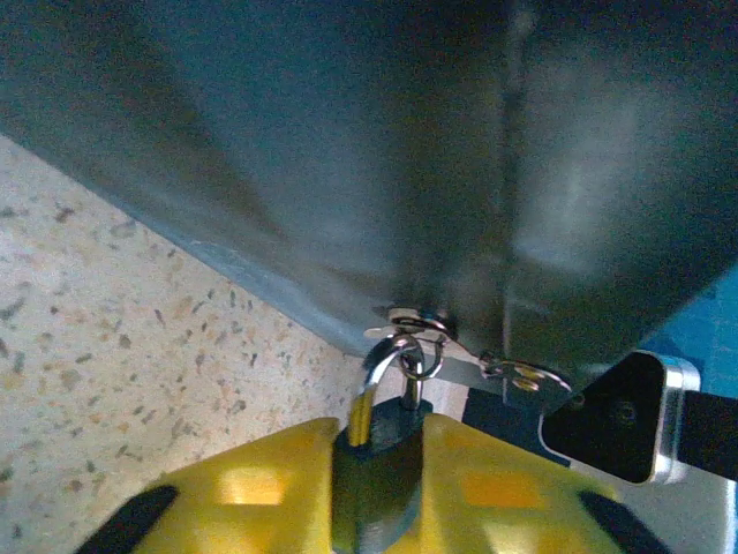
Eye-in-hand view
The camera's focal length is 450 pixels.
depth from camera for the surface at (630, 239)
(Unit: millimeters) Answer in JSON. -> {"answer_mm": 45}
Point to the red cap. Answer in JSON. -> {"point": null}
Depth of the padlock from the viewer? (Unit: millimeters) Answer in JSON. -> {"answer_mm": 79}
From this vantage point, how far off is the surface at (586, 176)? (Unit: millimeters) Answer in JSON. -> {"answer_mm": 38}
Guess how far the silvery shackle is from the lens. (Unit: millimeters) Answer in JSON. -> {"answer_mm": 87}
